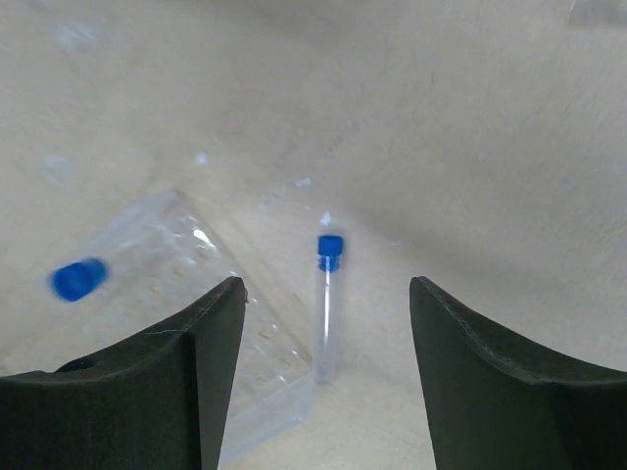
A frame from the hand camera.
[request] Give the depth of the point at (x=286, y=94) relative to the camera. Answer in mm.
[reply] 208 millimetres
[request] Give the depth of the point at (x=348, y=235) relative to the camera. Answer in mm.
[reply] 219 millimetres
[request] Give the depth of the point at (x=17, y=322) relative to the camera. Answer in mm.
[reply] 267 millimetres
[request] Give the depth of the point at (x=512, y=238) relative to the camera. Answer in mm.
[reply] 205 millimetres
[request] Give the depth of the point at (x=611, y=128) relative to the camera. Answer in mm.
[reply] 187 millimetres
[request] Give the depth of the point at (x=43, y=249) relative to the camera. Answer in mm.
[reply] 251 millimetres
